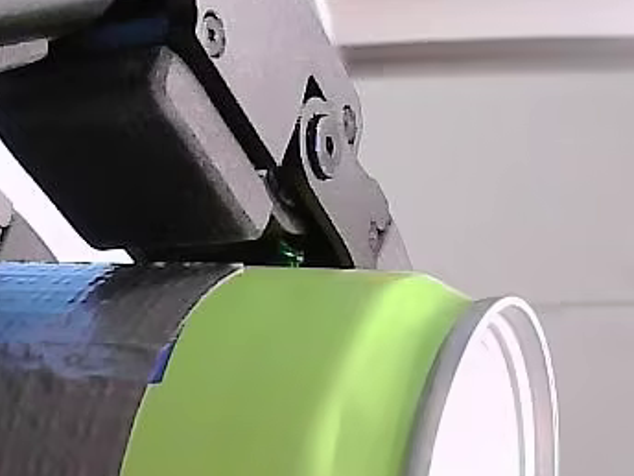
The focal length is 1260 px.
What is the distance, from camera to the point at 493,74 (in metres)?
2.29

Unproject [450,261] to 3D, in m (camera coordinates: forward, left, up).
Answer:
(2.371, -0.254, -0.041)

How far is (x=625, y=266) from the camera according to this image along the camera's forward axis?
7.535 feet

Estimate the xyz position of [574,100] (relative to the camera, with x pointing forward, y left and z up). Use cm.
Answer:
(227.5, -48.4, 26.5)

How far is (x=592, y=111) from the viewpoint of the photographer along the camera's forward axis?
2270mm

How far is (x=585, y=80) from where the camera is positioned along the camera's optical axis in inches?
89.01

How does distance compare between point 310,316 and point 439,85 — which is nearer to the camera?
point 310,316

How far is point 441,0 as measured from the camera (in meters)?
2.49

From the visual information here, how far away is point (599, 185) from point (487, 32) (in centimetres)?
41.5

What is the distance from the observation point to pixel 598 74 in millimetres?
2246

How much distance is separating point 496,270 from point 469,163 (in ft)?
0.69

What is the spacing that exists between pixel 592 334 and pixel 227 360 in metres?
2.30

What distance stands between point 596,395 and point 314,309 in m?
2.33

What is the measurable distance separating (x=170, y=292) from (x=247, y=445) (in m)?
0.02

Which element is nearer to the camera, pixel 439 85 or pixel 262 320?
pixel 262 320

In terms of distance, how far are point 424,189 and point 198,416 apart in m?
2.28

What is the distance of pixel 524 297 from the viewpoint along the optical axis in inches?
92.56

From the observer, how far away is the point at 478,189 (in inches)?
92.04

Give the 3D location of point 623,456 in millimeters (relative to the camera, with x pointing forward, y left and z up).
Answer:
(2367, -612, -418)

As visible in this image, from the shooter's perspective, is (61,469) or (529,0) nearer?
(61,469)

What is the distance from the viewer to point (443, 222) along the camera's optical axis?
7.752 ft
